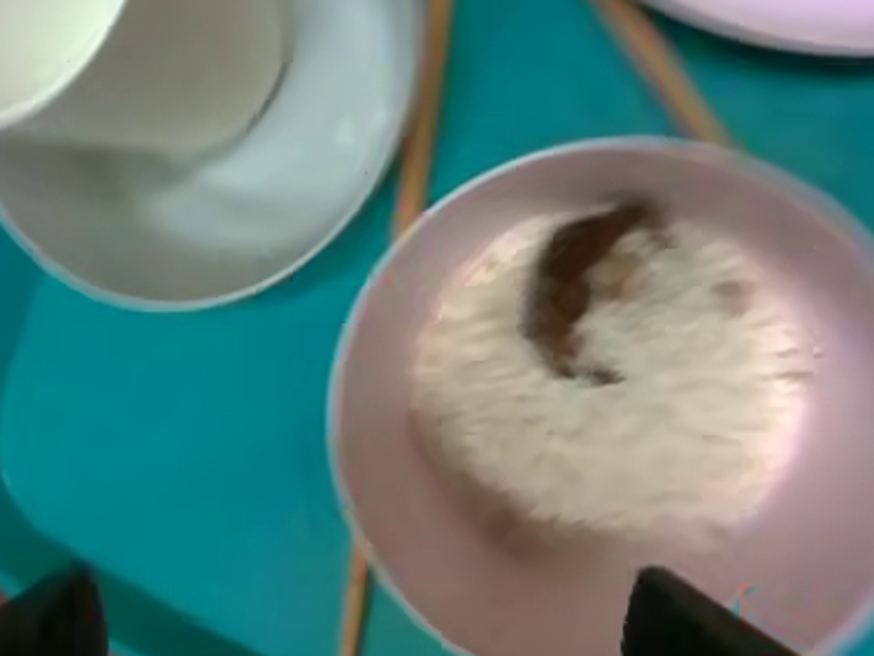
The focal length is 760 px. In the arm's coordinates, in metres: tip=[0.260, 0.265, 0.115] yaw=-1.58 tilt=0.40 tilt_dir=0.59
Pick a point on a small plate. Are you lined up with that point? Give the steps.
Small plate: at (175, 229)
Where the gripper would land: (460, 419)
Offset right in the image ≈ -0.083 m
Offset up in the image ≈ 0.051 m
Image right, in the arm's axes = (cos(yaw), sin(yaw)) = (cos(-1.58), sin(-1.58)) = (-0.009, -1.000)
Image up, in the arm's axes = (-sin(yaw), cos(yaw)) = (1.000, -0.009)
Move = offset right * image right + offset up * image up = -0.083 * (-0.009, -1.000) + 0.051 * (1.000, -0.009) = (0.052, 0.083) m
Target = tip + move = (0.260, 0.265) + (0.052, 0.083) = (0.312, 0.348) m
Distance to move = sqrt(0.052^2 + 0.083^2) = 0.098 m
Lined up (within 0.02 m)? 0.098 >= 0.02, so no
